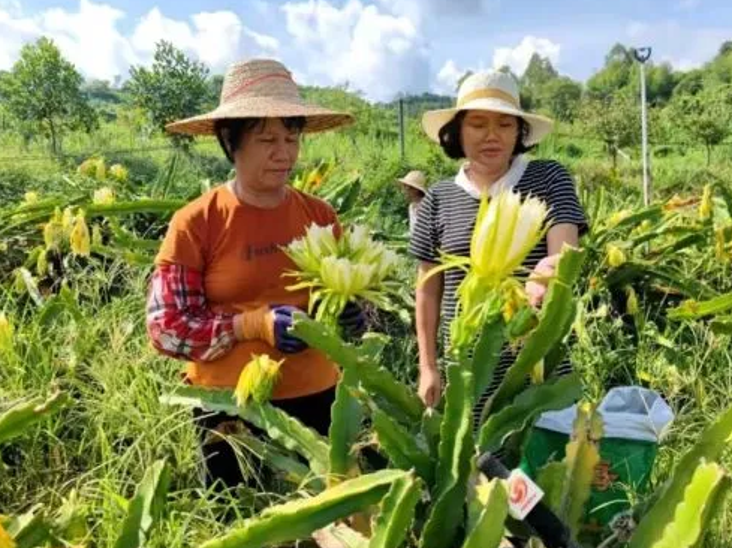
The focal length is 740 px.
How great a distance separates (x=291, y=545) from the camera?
1162 millimetres

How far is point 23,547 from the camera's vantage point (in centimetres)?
109

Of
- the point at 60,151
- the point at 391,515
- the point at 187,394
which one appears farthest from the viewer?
the point at 60,151

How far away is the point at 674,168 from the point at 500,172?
12411 mm

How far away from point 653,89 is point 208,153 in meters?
35.0

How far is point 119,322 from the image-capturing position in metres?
2.61

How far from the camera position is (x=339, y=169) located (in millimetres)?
6661

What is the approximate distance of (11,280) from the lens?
124 inches

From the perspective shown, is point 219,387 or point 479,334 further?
point 219,387

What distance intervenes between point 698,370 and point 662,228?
32.4 inches

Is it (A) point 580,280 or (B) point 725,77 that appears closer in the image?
(A) point 580,280

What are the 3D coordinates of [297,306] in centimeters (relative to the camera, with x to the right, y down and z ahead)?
(-15, 7, 160)

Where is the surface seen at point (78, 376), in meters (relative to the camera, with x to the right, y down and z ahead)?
(-0.88, 0.31, 2.28)

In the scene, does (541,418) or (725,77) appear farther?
(725,77)

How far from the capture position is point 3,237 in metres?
3.40

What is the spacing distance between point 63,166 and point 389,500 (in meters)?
6.60

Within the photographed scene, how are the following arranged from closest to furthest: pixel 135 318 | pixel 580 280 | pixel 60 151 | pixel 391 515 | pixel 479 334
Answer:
pixel 391 515, pixel 479 334, pixel 135 318, pixel 580 280, pixel 60 151

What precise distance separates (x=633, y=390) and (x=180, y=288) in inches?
38.2

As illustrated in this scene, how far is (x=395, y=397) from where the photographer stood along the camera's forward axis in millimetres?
1348

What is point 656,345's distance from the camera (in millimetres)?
2956

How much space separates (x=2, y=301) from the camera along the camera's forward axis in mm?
2987

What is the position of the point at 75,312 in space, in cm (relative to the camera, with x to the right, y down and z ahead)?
(-94, 12, 242)

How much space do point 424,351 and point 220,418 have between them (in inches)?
19.5
